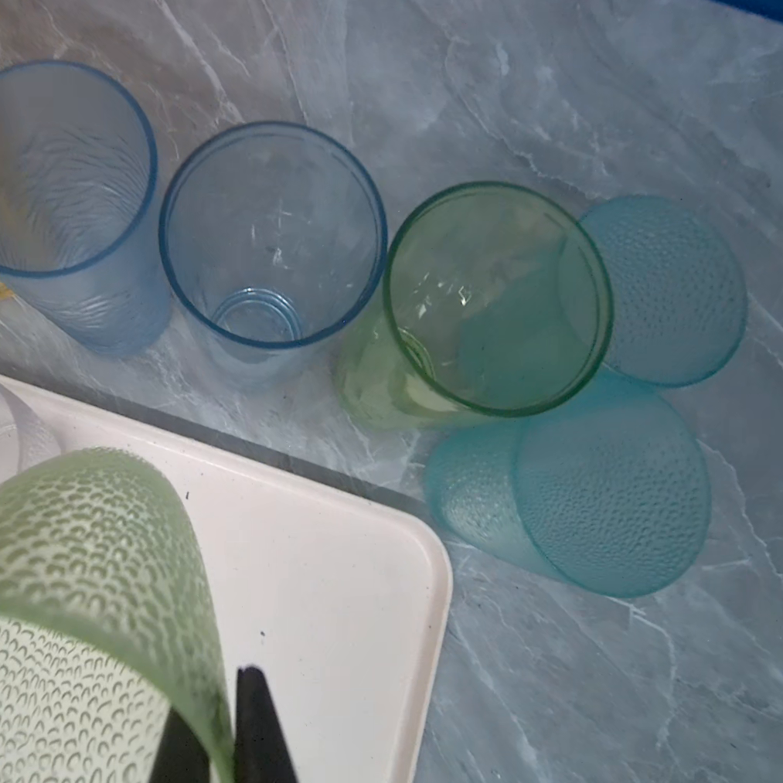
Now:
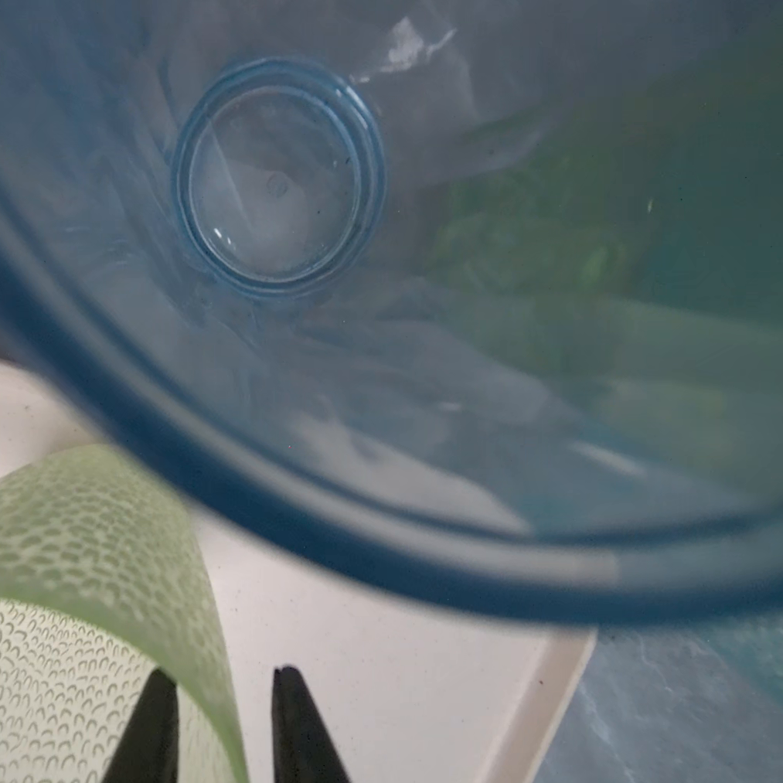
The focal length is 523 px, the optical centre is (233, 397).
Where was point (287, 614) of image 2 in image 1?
[265, 573]
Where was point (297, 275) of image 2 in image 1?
[266, 381]
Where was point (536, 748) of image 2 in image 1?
[430, 671]
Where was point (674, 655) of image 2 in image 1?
[525, 621]
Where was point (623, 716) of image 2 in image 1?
[500, 669]
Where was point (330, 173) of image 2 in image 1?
[280, 335]
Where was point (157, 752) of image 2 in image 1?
on the gripper
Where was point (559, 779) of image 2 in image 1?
[464, 721]
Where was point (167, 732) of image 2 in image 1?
on the gripper
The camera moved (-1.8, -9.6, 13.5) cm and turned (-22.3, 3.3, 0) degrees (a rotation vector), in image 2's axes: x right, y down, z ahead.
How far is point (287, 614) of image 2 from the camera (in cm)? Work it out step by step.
In image 1: (265, 573)
Lens distortion: small, but non-square pixels can throw off triangulation
Estimated depth ≈ 17.8 cm
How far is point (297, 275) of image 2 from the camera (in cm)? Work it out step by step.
In image 1: (266, 381)
Lens distortion: small
Without the rotation = (266, 381) rotated by (22.3, -3.3, 0) degrees = (237, 164)
Parallax in y = 164 - 275 = -111 px
Pixels from centre = 164 - 397 = -233 px
Depth = (focal length * move down - pixels from centre * move ahead) / parallax = (523 * (-9.6) - (-233) * 13.5) / (-111) = (-5020.8 - (-3145.5)) / (-111) = -1875.3 / (-111) = 16.9 cm
